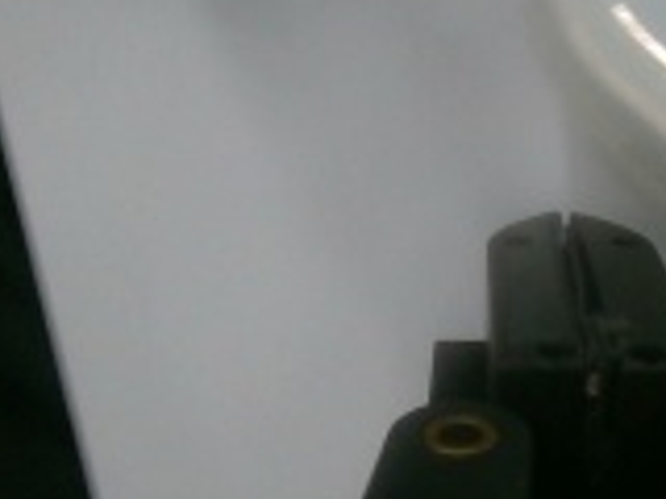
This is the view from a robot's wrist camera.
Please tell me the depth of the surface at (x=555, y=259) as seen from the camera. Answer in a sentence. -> I'd estimate 3.9 inches.
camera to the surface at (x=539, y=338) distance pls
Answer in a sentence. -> The depth is 3.2 inches.
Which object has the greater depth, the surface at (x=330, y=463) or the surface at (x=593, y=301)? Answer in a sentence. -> The surface at (x=330, y=463) lies farther out.
